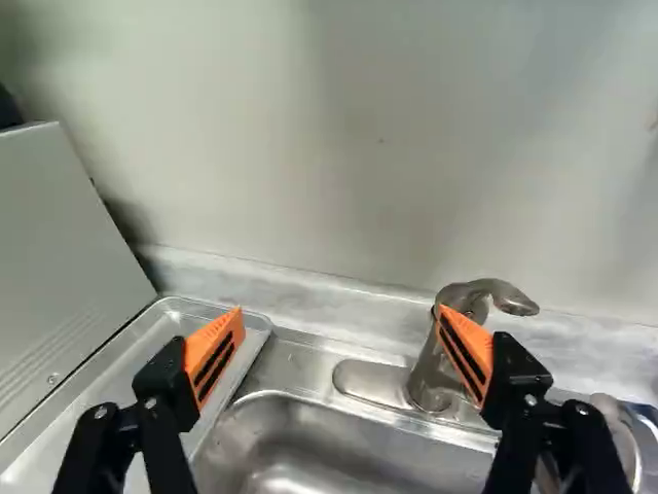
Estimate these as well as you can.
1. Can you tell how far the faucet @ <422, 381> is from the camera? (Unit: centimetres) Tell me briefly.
The estimated depth of the faucet @ <422, 381> from the camera is 29.5 centimetres.
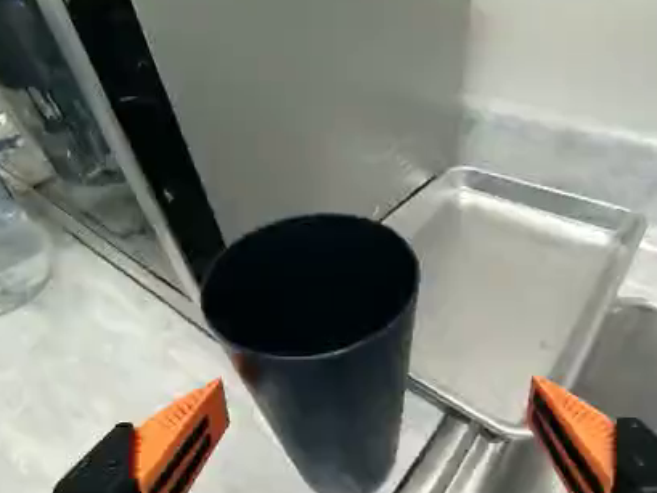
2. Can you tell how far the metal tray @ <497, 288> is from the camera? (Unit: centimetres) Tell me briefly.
The estimated depth of the metal tray @ <497, 288> from the camera is 36.8 centimetres.
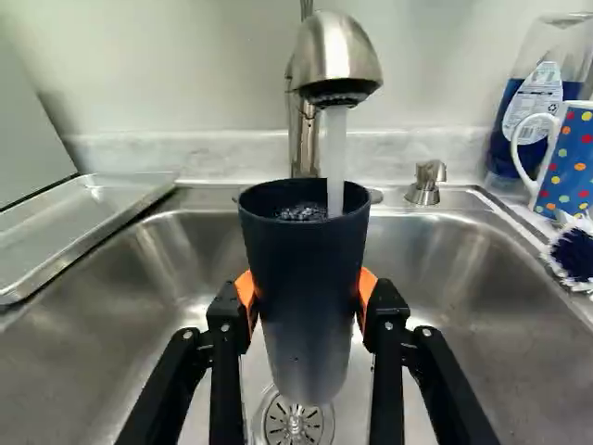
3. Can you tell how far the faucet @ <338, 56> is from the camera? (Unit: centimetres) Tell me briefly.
The estimated depth of the faucet @ <338, 56> from the camera is 11.6 centimetres.
